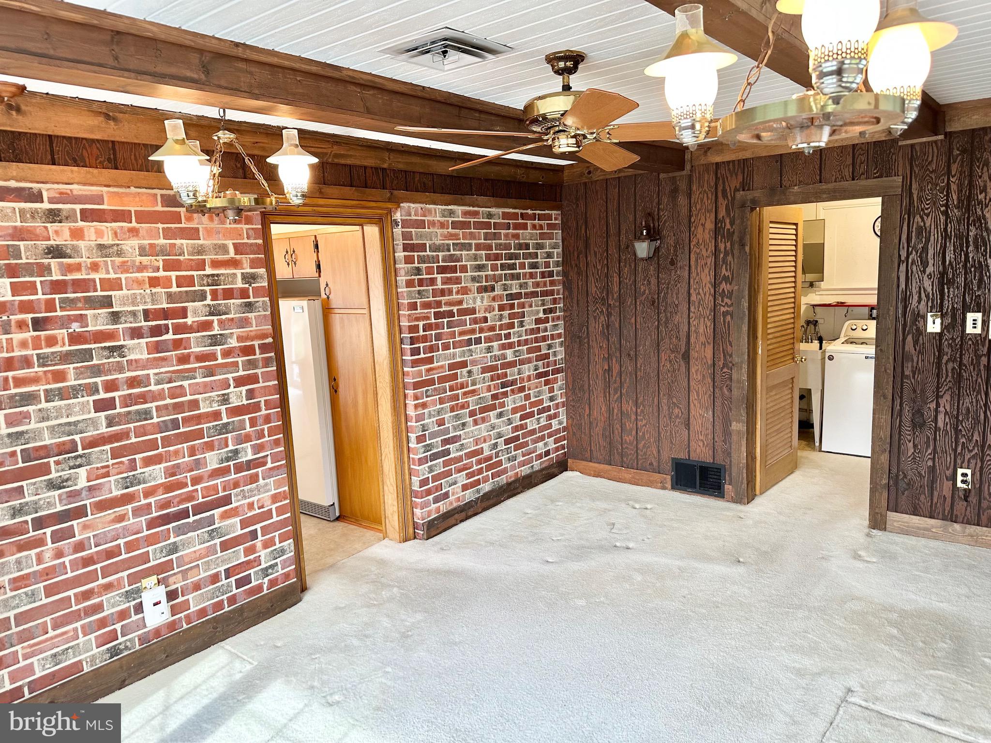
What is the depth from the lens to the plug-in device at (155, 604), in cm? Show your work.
Edges: (150, 576), (157, 625)
Physical span across the line of sight ~ 21.7 cm
Apparent span = sqrt((157 - 150)**2 + (625 - 576)**2) = 49 px
Focal length ~ 690 px
Distance from the camera = focal length * physical span / apparent span = 690 * 21.7 / 49 = 305.6 cm
